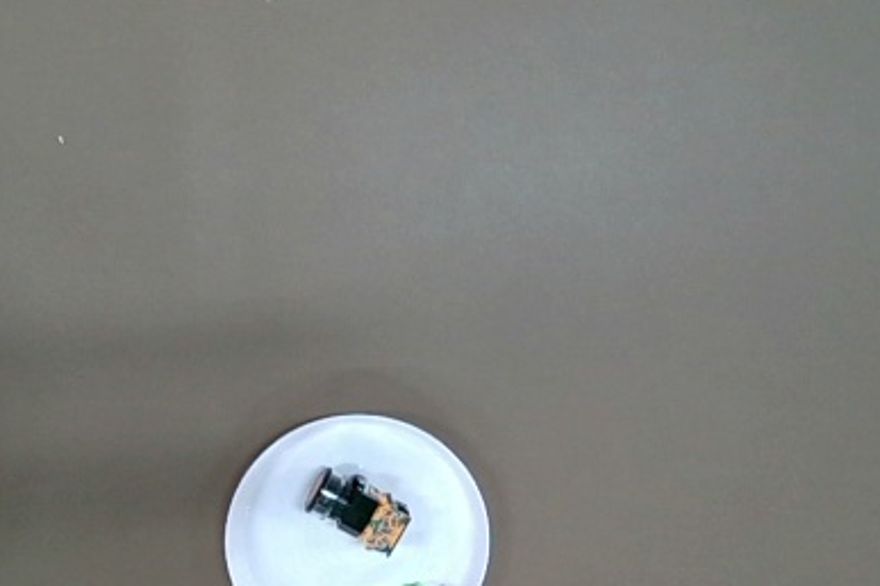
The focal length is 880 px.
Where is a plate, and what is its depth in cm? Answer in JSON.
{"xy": [296, 571], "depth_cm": 62.9}
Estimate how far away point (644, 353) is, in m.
0.623
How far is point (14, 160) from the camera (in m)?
0.587
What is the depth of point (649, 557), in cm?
64.4
